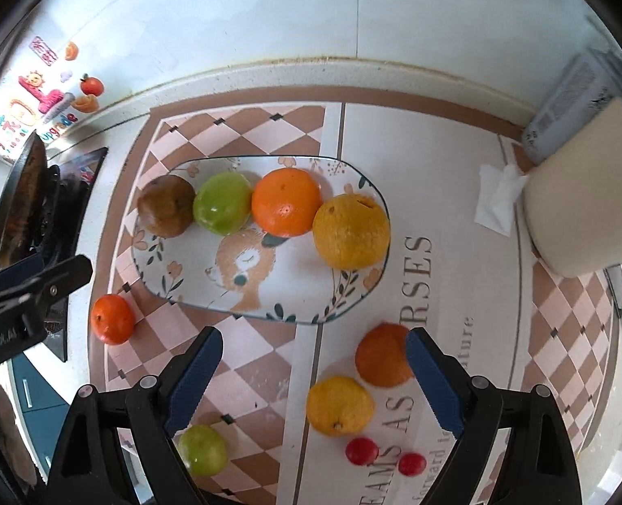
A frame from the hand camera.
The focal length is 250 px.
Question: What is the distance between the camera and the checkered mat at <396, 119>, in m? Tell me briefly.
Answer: The checkered mat at <396, 119> sits 0.269m from the camera.

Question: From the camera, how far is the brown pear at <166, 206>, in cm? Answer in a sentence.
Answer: Looking through the camera, the brown pear at <166, 206> is about 20.6cm away.

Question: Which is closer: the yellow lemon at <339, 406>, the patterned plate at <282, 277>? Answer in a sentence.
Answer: Of the yellow lemon at <339, 406> and the patterned plate at <282, 277>, the lower depth value goes to the yellow lemon.

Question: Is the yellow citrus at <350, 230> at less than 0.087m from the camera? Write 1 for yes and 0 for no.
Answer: 0

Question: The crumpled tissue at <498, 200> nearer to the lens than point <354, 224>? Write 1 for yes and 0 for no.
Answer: 0

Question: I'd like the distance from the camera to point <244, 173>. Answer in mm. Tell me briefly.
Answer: In this image, the depth of point <244, 173> is roughly 251mm.

